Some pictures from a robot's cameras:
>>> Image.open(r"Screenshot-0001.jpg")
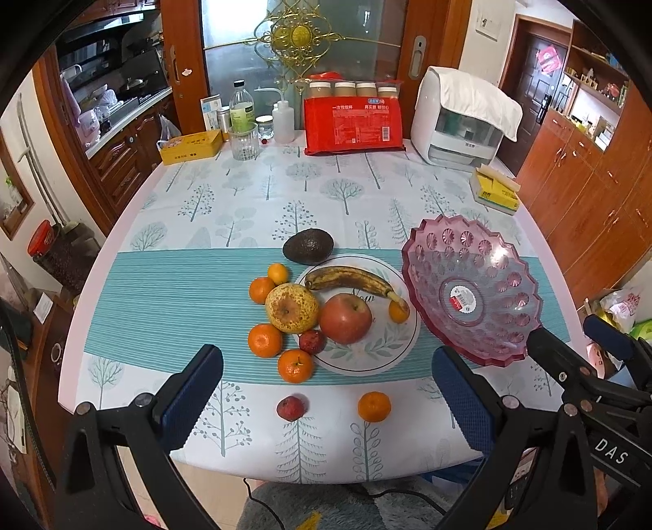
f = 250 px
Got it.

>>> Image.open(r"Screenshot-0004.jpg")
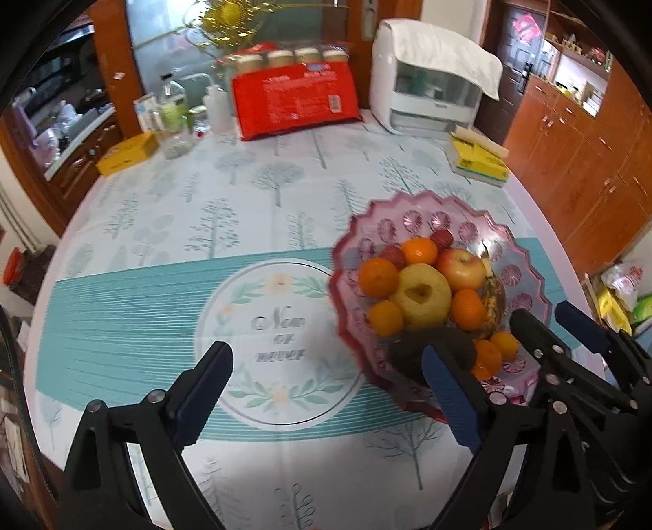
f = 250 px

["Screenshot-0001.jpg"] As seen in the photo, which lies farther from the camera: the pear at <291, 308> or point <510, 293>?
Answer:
point <510, 293>
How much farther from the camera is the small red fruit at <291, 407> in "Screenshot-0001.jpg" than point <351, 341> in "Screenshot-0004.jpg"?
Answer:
0.067 m
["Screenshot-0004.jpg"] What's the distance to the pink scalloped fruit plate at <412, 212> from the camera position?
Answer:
approximately 0.300 m
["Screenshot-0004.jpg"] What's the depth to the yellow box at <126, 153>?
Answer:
approximately 0.441 m
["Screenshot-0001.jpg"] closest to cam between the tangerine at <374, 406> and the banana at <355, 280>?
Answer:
the tangerine
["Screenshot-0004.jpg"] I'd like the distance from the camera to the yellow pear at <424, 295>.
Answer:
approximately 0.235 m
